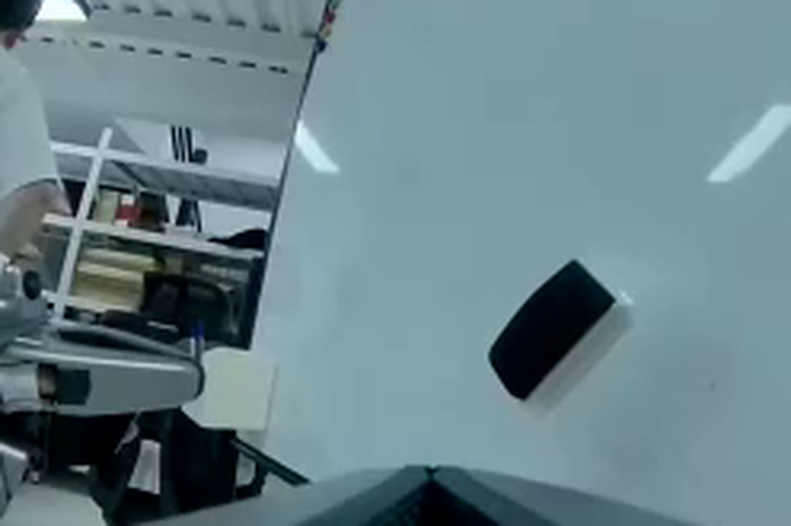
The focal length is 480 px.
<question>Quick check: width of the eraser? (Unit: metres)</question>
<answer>0.072 m</answer>
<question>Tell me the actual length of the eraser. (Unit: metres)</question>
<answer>0.115 m</answer>
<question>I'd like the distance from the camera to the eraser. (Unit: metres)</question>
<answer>0.369 m</answer>
